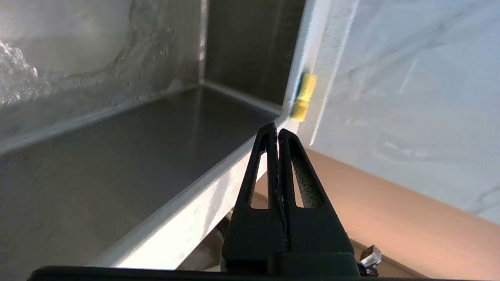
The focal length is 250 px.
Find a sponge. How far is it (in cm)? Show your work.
Position in the image: (302, 98)
Endpoints: (296, 121), (311, 73)
Apparent size = √((311 - 296)² + (121 - 73)²) = 50 px
Physical size ≈ 10.3 cm
Distance = focal length · physical size / apparent size = 250 · 10.3 / 50 = 51.5 cm
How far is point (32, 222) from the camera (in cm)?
23.4
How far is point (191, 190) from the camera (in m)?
0.31
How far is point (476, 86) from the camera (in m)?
0.47
